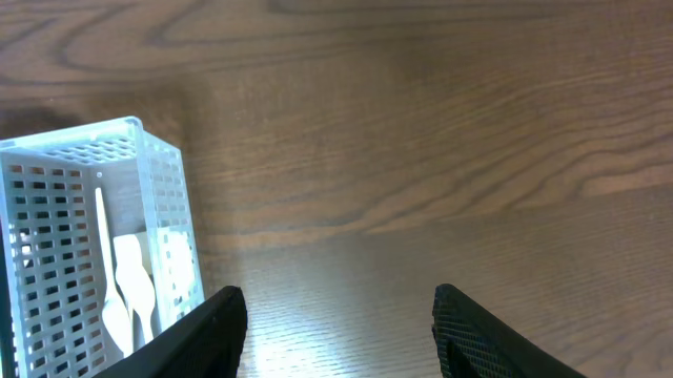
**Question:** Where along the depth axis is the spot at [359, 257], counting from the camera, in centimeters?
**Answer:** About 35.0 cm from the camera.

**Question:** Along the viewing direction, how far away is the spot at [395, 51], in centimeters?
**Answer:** The camera is 36.0 cm from the spot at [395, 51].

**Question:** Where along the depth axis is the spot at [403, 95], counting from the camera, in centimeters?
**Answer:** I'd estimate 35.8 cm.

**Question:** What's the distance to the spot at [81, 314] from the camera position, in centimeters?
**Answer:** About 32.2 cm from the camera.

